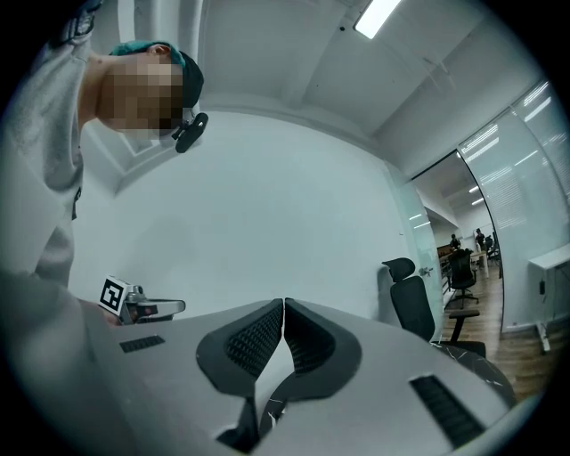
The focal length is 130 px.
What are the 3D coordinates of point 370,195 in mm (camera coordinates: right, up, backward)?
(809, 314, -1139)

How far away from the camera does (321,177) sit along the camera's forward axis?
0.986 metres

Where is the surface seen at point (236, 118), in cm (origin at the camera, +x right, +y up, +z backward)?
(-43.2, 96.4, -93.9)

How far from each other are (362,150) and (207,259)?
1.927m

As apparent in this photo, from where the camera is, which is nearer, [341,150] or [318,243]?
[318,243]

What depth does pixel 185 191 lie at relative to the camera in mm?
627

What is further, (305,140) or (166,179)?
(305,140)

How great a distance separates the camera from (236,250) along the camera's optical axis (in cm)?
62.9

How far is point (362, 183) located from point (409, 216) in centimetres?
84.9

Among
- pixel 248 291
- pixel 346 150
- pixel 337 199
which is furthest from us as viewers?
pixel 346 150

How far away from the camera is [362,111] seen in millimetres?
1568

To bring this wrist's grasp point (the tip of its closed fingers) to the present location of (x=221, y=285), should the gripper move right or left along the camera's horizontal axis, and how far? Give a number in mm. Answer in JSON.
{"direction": "left", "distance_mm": 290}

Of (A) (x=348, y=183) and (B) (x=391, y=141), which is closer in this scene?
(A) (x=348, y=183)

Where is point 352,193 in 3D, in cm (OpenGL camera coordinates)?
(55.8, 29.3, -104.7)

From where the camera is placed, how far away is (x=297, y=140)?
3.466 ft

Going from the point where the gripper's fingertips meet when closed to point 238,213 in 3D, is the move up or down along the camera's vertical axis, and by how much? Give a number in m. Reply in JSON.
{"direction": "up", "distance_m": 0.134}

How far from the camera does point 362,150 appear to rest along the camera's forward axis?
56.67 inches

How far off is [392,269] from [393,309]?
1.361 feet

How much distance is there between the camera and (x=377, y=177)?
1.310m

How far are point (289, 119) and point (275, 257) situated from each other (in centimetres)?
161.8

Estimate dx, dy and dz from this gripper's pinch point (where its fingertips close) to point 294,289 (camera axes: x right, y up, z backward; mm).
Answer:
(50, -264, -548)

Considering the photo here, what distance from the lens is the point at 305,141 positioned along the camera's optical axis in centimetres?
109.2

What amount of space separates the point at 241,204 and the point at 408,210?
191.6cm

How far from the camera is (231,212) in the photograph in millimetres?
680

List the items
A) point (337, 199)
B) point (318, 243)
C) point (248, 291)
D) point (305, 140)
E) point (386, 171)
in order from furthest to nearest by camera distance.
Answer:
point (386, 171) > point (305, 140) > point (337, 199) > point (318, 243) > point (248, 291)

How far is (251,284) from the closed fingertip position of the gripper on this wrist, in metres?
0.561

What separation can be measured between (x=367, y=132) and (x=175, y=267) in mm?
3099
